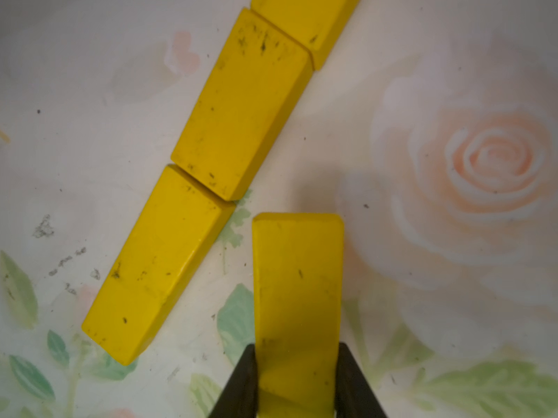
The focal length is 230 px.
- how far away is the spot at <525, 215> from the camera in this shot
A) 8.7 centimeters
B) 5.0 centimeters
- A
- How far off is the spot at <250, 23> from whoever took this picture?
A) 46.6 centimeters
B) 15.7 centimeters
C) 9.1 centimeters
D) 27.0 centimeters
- C
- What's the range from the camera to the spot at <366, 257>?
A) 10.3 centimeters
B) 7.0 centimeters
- A
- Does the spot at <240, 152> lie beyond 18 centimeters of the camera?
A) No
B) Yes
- A
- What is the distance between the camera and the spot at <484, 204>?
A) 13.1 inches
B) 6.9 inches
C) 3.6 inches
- C
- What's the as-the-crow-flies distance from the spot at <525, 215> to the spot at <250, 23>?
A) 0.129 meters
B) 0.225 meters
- A
